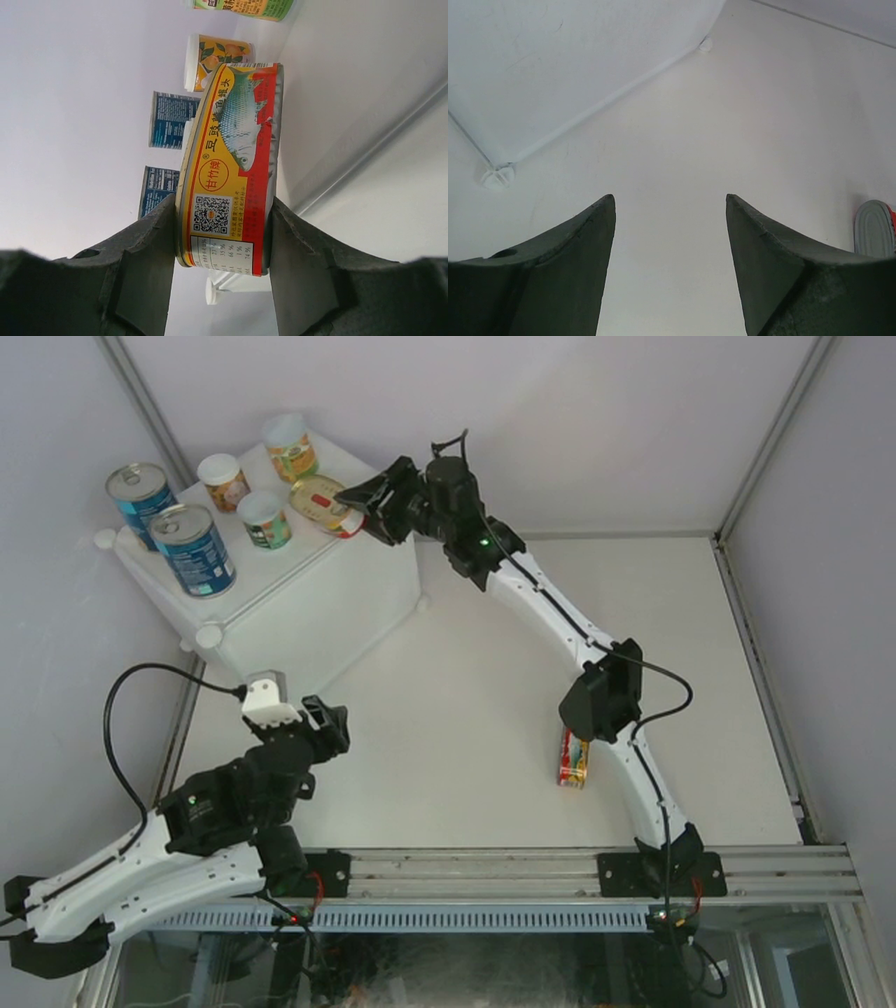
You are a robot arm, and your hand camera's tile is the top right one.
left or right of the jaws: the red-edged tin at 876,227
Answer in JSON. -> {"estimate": "right"}
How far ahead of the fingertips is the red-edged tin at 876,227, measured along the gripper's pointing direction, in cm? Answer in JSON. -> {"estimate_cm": 11.4}
